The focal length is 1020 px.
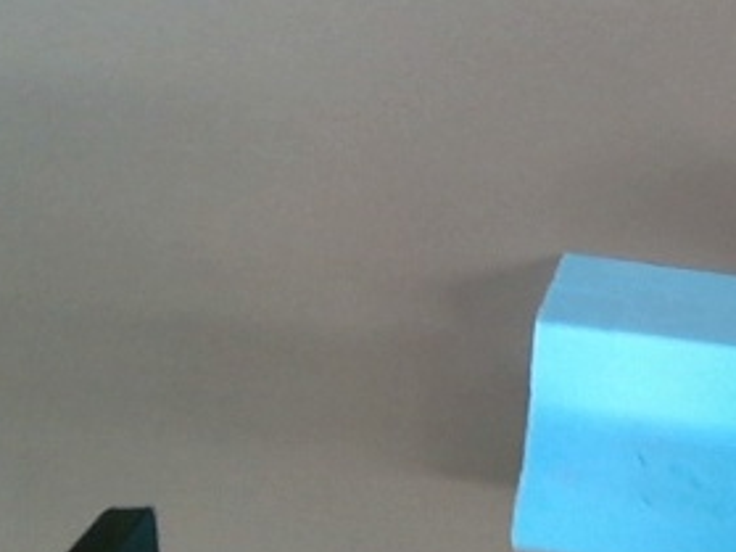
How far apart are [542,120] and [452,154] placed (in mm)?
28

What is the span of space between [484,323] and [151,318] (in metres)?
0.104

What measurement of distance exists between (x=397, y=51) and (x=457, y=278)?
0.222ft

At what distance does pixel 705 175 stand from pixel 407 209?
8.5 cm

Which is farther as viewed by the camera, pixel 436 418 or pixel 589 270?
pixel 436 418

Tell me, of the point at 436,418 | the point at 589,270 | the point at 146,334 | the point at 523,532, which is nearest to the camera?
the point at 523,532

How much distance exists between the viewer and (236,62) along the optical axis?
30.0cm

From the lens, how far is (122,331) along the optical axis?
0.335 m

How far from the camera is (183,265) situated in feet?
1.059

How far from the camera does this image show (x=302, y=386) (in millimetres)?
323

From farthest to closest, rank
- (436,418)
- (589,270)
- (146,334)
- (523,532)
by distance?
(146,334)
(436,418)
(589,270)
(523,532)

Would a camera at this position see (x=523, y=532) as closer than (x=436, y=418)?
Yes

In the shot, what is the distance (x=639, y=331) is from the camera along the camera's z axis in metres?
0.226

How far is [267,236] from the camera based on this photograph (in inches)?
12.29

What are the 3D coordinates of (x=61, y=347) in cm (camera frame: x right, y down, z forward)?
(-9.4, 2.1, 34.3)

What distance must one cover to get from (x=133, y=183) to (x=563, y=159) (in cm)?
13.0

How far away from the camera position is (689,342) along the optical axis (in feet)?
0.726

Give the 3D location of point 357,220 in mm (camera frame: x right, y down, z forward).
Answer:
(-2, -16, 302)

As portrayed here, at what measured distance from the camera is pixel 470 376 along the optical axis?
1.003 feet

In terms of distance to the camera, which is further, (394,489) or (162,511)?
(162,511)

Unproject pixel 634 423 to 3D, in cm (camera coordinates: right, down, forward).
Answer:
(6.0, 3.3, 22.9)

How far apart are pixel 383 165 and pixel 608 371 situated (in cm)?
9.9

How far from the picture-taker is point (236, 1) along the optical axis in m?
0.294
